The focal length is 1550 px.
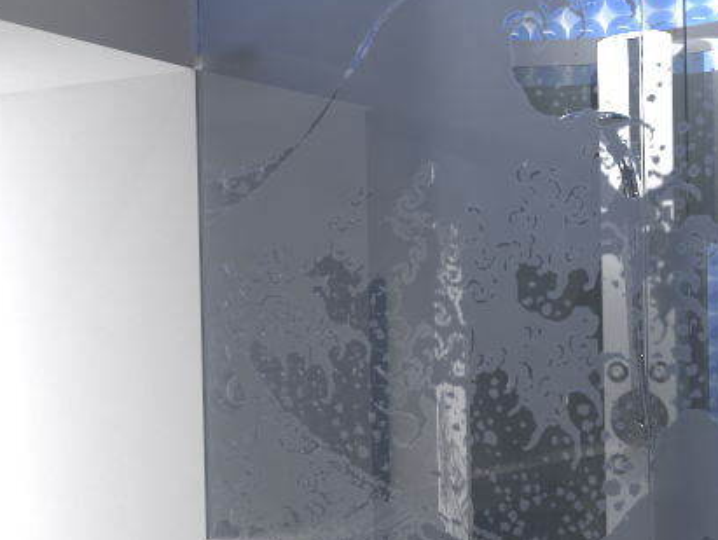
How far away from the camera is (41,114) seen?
382cm

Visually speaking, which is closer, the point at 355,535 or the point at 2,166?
the point at 355,535

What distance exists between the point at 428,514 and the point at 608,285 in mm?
616

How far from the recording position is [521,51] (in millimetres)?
3257

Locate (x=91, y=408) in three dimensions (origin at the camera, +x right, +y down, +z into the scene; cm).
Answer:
(-65, 34, 374)

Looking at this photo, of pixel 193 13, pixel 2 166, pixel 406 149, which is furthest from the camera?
pixel 2 166

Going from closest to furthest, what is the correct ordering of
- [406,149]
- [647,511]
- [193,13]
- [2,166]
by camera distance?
[647,511], [406,149], [193,13], [2,166]

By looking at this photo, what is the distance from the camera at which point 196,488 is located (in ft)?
11.8

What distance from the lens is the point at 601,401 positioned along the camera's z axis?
317cm

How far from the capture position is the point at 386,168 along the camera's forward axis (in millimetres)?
3382

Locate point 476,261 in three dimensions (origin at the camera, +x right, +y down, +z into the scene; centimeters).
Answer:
(24, -2, 329)

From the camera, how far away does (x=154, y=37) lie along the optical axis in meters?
3.46

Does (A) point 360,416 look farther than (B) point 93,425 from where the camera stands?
No

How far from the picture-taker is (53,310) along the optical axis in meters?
3.79

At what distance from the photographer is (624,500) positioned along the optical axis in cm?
315

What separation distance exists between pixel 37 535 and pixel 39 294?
607 millimetres

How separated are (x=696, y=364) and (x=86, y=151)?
1545 millimetres

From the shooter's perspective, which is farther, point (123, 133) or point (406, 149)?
point (123, 133)

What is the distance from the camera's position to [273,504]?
3488 mm

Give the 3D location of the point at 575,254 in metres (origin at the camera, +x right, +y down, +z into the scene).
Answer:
(0.43, -0.03, 3.20)

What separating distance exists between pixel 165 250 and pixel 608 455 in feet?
3.76

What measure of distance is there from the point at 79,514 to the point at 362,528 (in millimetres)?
780

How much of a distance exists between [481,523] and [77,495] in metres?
1.06
